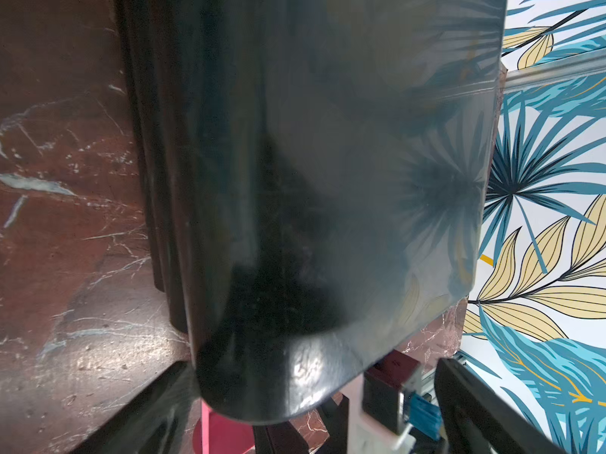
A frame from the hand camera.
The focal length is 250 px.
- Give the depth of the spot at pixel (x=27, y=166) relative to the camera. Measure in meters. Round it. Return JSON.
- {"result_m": 0.17}
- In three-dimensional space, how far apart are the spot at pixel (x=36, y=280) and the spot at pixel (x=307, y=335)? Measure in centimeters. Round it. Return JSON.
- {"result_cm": 21}
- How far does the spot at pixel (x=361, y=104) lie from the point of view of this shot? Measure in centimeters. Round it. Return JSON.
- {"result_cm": 10}
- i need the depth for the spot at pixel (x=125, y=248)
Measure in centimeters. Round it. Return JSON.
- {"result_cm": 21}
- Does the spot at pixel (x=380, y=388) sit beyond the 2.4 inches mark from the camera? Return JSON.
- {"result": true}
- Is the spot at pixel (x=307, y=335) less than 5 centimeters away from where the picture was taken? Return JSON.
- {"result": false}
